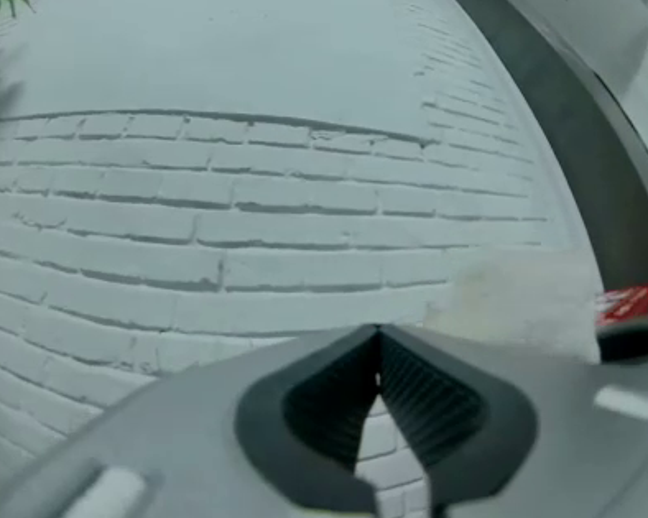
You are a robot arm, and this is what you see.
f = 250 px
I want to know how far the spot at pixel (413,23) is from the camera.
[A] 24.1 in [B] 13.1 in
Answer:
[A]
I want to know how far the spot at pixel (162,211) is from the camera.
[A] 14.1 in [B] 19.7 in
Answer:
[A]
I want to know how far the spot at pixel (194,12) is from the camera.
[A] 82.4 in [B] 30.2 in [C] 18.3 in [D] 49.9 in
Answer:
[C]
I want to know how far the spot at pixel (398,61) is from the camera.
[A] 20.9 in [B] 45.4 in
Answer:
[A]
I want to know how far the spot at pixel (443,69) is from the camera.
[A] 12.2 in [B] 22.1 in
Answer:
[B]
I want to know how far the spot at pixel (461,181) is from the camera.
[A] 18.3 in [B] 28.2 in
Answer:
[A]
